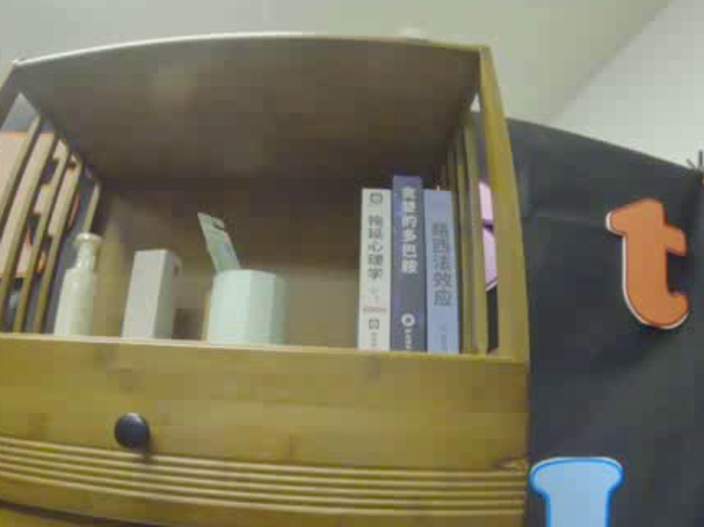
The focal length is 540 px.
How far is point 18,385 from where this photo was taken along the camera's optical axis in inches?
11.93

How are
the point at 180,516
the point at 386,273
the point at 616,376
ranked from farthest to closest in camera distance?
the point at 616,376
the point at 386,273
the point at 180,516

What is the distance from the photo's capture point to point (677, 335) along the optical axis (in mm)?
829

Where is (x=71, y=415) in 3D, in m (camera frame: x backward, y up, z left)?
(-0.295, -0.105, 0.185)

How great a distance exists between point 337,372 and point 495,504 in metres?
0.134

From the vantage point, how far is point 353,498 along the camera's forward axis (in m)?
0.274

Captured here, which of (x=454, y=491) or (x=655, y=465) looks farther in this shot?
(x=655, y=465)

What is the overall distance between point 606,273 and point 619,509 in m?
0.471

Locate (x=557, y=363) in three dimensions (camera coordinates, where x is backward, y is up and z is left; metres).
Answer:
(-0.810, -0.174, -0.343)

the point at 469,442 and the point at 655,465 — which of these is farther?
the point at 655,465

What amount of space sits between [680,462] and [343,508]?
2.440ft

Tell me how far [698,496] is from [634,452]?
0.478 feet

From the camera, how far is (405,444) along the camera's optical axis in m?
0.292

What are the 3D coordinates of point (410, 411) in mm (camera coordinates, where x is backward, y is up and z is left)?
(-302, -100, -36)

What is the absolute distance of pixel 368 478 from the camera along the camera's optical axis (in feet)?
0.921

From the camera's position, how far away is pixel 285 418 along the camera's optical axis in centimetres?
29.8

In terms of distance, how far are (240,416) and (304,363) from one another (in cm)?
5.4

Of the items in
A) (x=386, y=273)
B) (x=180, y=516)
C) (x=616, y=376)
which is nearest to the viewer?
(x=180, y=516)

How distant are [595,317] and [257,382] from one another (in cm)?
72.6

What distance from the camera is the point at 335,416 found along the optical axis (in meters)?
0.299

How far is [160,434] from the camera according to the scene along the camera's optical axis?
29.0cm

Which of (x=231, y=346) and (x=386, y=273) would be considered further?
(x=386, y=273)

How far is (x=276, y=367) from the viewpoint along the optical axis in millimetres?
313
